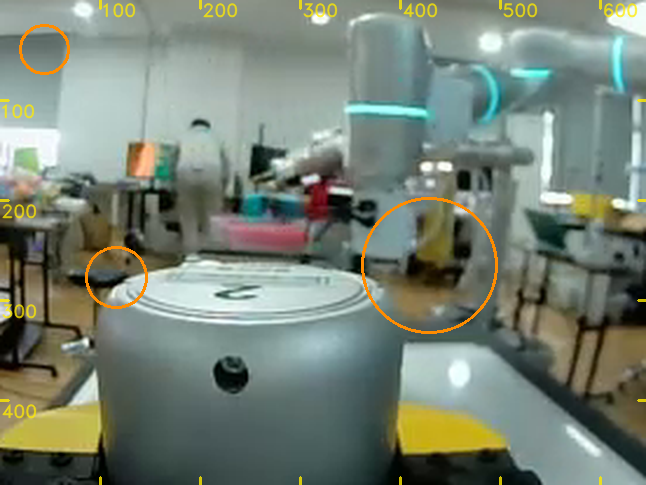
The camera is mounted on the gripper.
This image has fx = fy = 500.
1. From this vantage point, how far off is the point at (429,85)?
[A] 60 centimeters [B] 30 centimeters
A
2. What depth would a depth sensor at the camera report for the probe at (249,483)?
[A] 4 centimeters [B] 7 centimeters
B
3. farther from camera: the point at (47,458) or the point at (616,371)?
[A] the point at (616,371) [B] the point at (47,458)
A
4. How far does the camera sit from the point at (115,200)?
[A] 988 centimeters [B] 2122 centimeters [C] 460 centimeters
C
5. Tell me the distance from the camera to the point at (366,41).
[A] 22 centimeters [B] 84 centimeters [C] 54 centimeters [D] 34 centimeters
C
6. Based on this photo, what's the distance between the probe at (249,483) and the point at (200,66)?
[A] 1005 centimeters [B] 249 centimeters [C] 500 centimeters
C
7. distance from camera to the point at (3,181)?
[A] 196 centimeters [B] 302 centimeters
A
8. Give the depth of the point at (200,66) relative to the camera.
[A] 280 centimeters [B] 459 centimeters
B
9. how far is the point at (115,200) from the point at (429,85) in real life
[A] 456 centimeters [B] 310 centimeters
A
